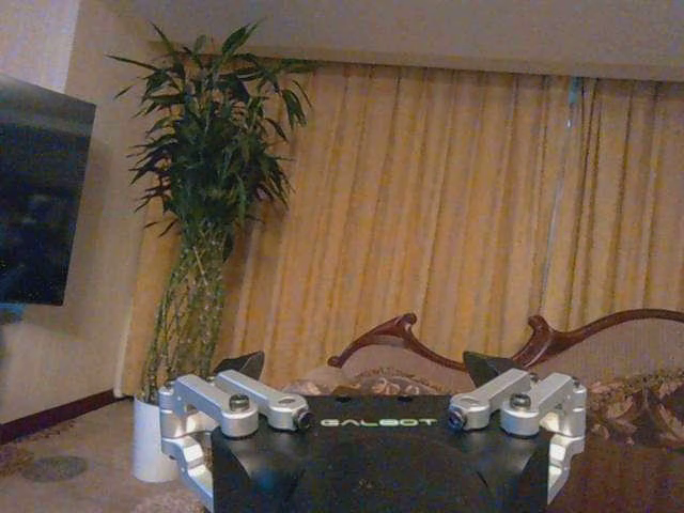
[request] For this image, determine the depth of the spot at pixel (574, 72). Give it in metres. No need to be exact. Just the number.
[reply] 2.3
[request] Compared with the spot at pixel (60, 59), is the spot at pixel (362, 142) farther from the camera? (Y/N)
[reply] Y
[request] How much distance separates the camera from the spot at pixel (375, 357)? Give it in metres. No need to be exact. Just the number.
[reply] 1.9
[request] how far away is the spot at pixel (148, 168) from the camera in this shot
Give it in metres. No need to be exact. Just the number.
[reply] 1.9
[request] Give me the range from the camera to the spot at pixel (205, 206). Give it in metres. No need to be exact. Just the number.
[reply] 1.9
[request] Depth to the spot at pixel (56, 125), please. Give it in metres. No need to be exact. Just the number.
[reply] 1.8
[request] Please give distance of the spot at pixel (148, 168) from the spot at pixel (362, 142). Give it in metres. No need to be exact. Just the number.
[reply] 1.2
